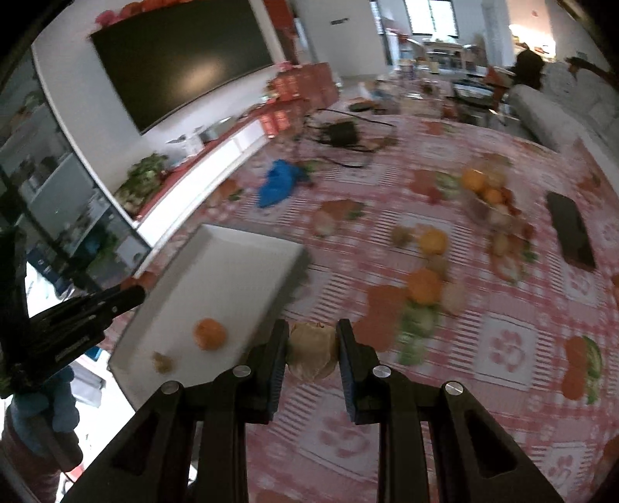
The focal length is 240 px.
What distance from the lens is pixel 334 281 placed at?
0.269 m

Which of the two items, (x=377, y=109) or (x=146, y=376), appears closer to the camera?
(x=146, y=376)

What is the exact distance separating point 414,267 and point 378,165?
229 mm

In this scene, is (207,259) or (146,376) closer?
(146,376)

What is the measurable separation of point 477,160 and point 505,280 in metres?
0.273

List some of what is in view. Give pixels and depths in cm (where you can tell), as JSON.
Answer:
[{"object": "dark phone", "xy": [571, 228]}, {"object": "blue cloth", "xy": [279, 184], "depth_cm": 40.8}, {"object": "orange fruit", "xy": [210, 334], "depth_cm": 23.2}, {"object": "pale tan fruit", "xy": [312, 352], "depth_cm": 10.6}, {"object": "small tan fruit", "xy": [163, 363], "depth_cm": 23.1}, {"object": "red-and-white checked cloth", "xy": [503, 348], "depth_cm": 16.6}]

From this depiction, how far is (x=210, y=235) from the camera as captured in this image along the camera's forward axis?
1.244 feet

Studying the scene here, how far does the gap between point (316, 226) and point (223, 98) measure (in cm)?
225.2

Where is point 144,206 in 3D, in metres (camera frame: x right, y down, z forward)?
(-1.137, -0.399, 1.296)

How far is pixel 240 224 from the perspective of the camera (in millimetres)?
389

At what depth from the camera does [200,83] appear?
1.424 meters

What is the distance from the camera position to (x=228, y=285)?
0.304 meters

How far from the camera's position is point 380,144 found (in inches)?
17.45

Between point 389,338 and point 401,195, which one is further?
point 401,195

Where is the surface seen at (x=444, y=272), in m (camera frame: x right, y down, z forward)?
(0.143, 0.009, 0.232)

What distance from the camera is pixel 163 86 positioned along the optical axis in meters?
1.159

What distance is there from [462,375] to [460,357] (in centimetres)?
1.8

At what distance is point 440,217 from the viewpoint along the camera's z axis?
285 millimetres
